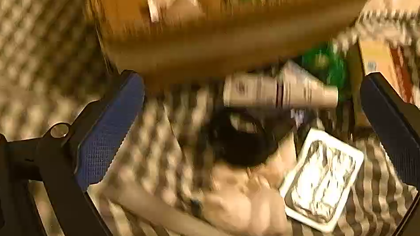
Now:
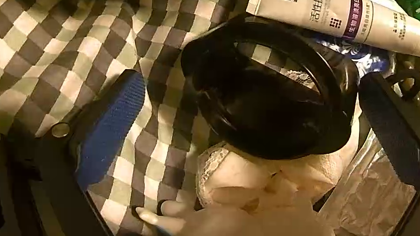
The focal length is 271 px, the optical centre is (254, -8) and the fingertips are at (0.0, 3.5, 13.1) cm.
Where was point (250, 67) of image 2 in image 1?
[232, 128]
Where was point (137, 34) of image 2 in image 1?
[168, 115]
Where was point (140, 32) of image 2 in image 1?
[169, 113]
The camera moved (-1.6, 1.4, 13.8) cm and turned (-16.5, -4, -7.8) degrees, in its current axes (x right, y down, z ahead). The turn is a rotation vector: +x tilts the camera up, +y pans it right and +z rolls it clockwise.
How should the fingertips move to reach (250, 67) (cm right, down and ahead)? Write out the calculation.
In image 1: (232, 128)
Lens distortion: too large to triangulate
Depth ≈ 10.9 cm
Right of the camera = (x - centre x) × depth / focal length = (250 - 254) × 10.9 / 271 = -0.2 cm
Down from the camera = (y - centre y) × depth / focal length = (67 - (-8)) × 10.9 / 271 = 3.0 cm
From the fingertips = (right, down, depth) - fingertips = (-0.2, 3.0, 10.9) - (0.0, 3.5, 13.1) = (-0.2, -0.5, -2.2) cm
Would the fingertips close on that exact spot? yes
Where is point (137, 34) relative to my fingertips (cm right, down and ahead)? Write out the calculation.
In image 1: (168, 115)
Lens distortion: too large to triangulate
Depth ≈ 13.7 cm
Right of the camera ≈ -6.4 cm
Down from the camera ≈ 2.3 cm
From the fingertips = (right, down, depth) - fingertips = (-6.4, 2.3, 13.7) - (0.0, 3.5, 13.1) = (-6.4, -1.2, 0.6) cm
Would the fingertips close on that exact spot? no
